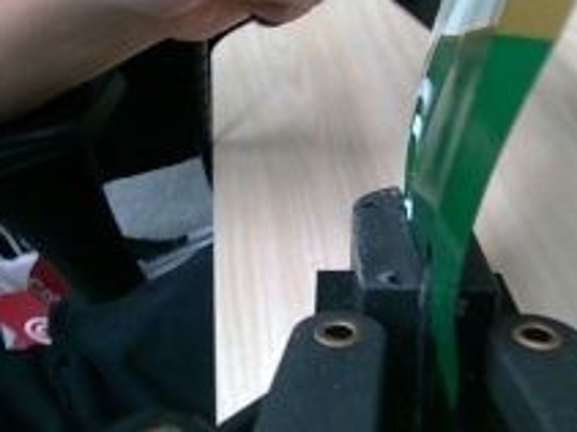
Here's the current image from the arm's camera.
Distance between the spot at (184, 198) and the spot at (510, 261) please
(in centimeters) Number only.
136.1
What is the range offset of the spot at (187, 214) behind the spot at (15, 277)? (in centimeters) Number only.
31.9
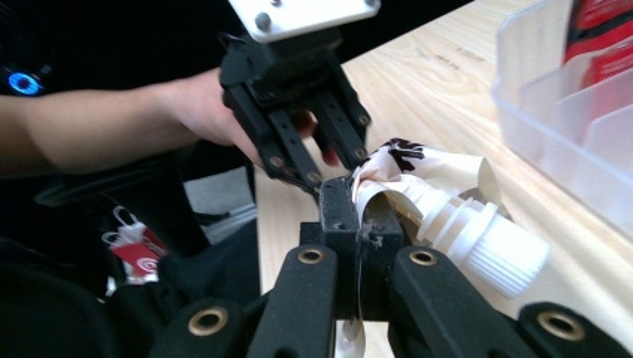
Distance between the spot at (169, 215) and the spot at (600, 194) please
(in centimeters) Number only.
44.1
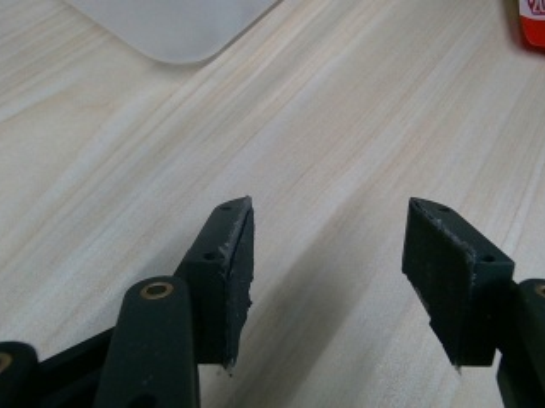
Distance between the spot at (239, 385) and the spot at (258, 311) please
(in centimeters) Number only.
2.3
